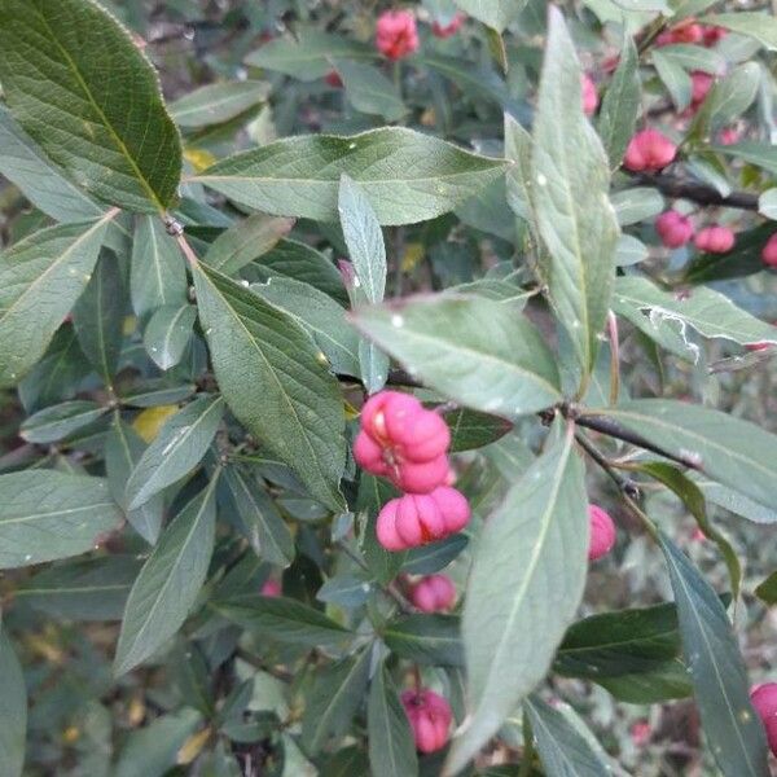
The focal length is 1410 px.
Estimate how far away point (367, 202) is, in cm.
25.2
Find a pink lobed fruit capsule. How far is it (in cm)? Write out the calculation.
Location: (403, 442)
Edges: (367, 402), (439, 484)
Size in the image = sqrt((439 - 367)^2 + (484 - 402)^2) = 109 px
Real size: about 1.7 cm
Distance from the camera = focal length * real size / size in the image = 1410 * 1.7 / 109 = 22.0 cm
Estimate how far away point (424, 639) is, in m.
0.306
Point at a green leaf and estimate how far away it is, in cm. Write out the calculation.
Location: (571, 198)
Edges: (553, 7), (589, 369)
Size in the image = sqrt((589 - 553)^2 + (369 - 7)^2) = 364 px
Real size: about 5.5 cm
Distance from the camera = focal length * real size / size in the image = 1410 * 5.5 / 364 = 21.3 cm
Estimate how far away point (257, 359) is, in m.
0.247
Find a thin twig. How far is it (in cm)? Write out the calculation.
Location: (631, 438)
Edges: (566, 411), (699, 468)
Size in the image = sqrt((699 - 566)^2 + (468 - 411)^2) = 145 px
Real size: about 2.3 cm
Distance from the camera = focal length * real size / size in the image = 1410 * 2.3 / 145 = 22.4 cm
